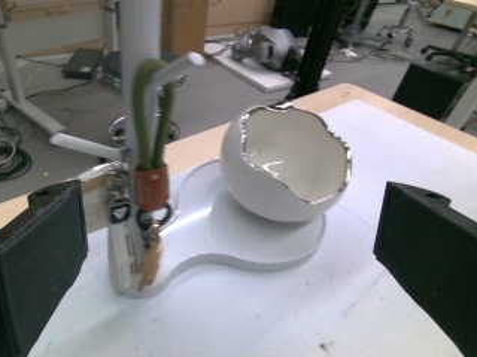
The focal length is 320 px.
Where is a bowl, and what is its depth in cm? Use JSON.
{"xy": [285, 159], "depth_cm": 39.1}
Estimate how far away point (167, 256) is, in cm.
30.3
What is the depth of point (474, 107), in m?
1.705
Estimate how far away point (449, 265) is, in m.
0.070
